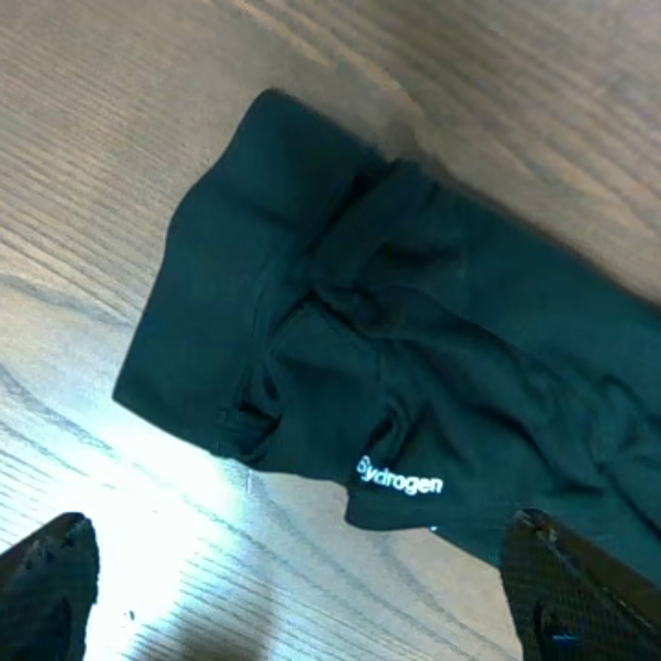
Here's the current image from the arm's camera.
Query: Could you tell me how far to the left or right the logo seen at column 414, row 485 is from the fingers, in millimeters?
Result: right: 64
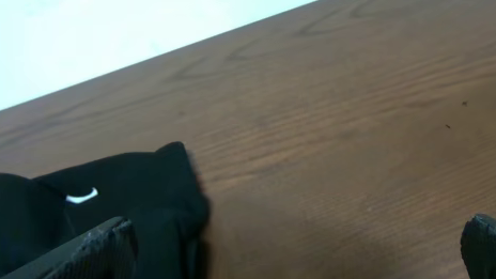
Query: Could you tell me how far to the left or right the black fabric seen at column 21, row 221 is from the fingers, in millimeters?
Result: left: 212
